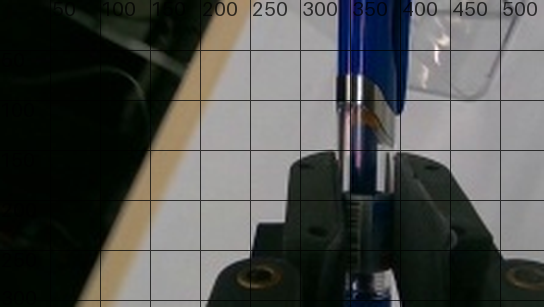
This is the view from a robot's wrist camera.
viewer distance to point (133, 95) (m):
1.757
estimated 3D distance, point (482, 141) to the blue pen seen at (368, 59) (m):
0.152
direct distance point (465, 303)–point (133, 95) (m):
1.755
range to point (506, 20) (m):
0.239
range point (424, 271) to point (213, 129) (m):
0.330
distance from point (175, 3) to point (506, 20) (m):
1.942
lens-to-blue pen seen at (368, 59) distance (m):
0.096
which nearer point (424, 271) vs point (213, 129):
point (424, 271)
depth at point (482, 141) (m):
0.227
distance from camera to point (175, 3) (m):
2.059
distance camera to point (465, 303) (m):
0.077
